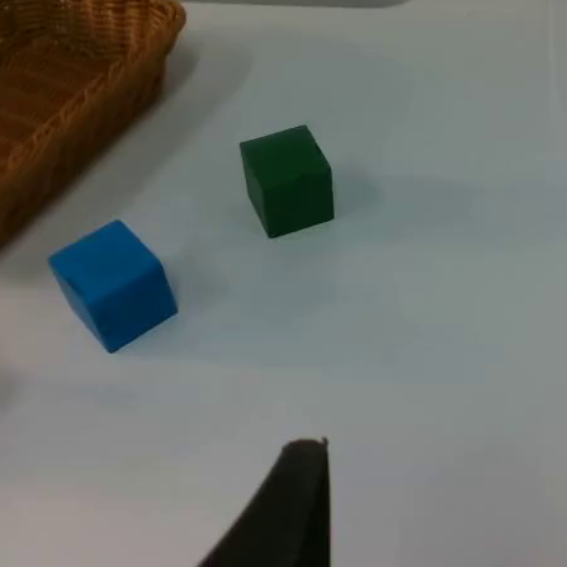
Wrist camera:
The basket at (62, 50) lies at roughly 26.2 in from the camera.
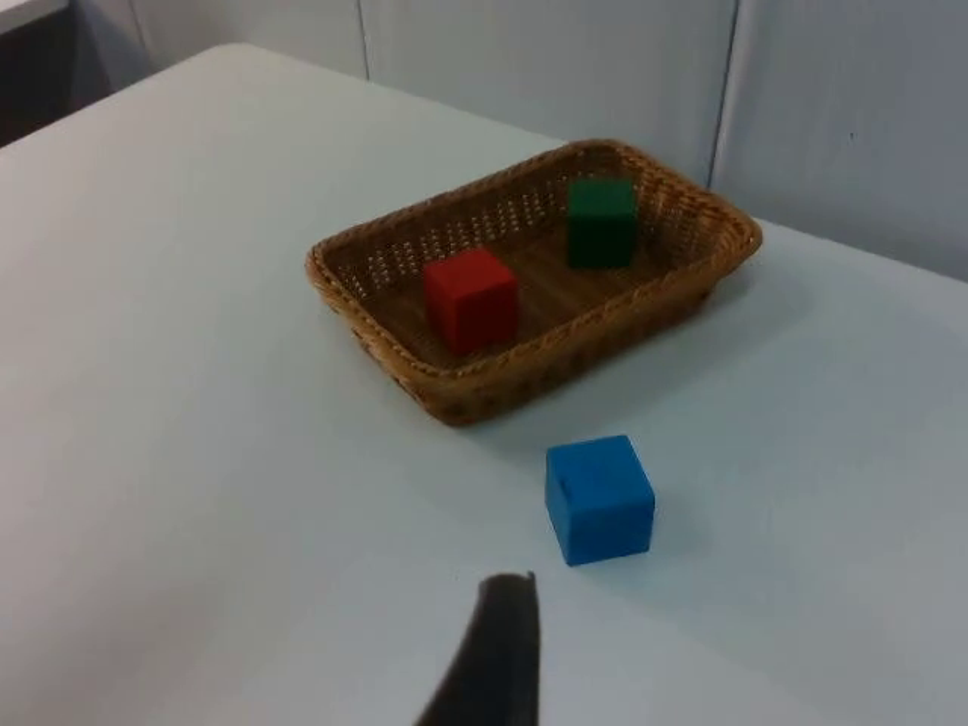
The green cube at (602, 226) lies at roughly 27.0 in from the camera.
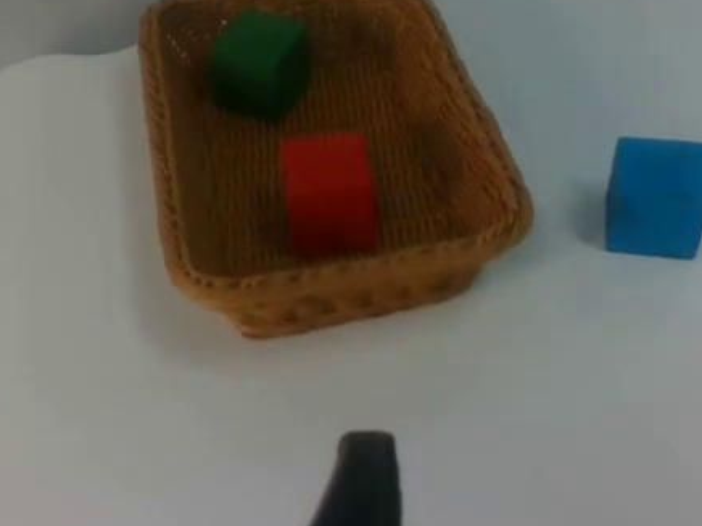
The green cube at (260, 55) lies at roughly 25.0 in from the camera.
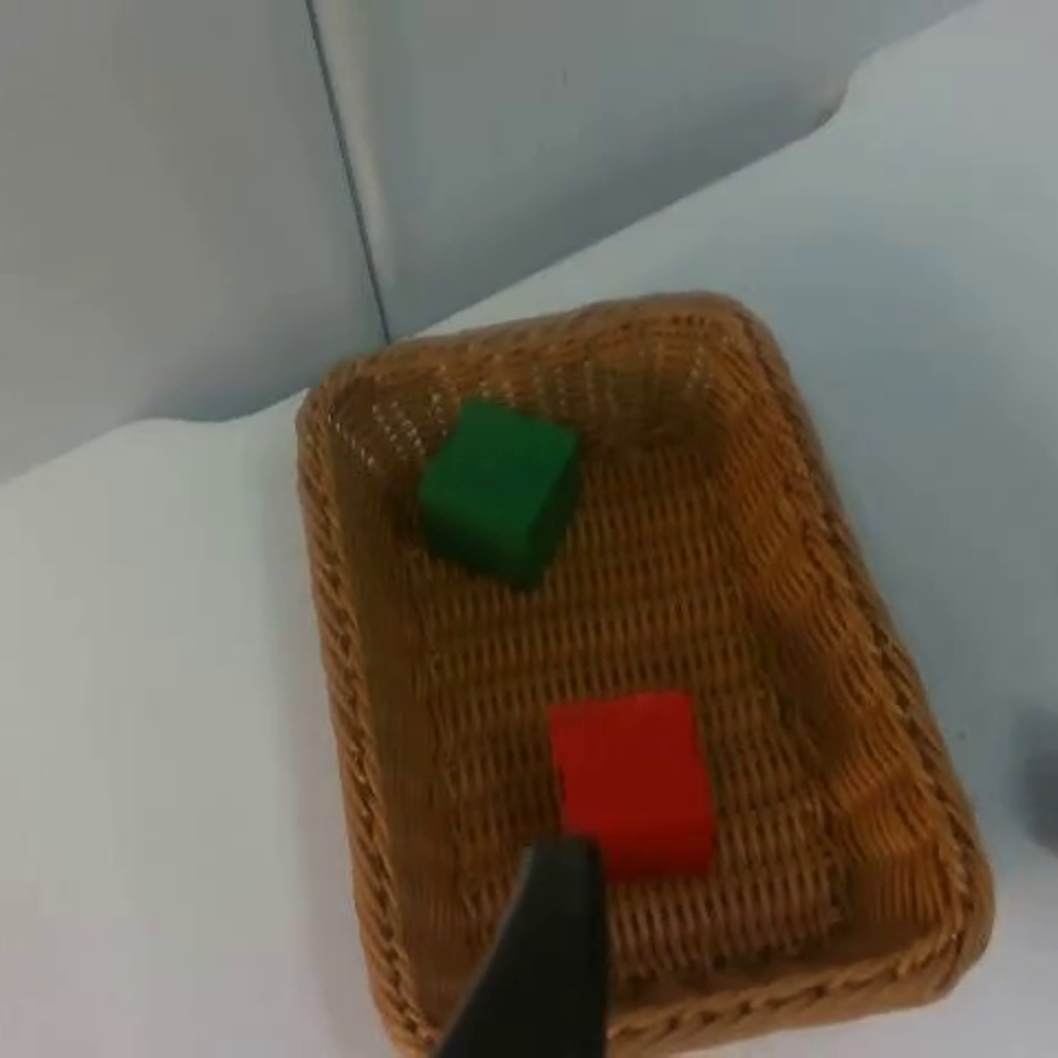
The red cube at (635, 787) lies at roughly 17.6 in from the camera.
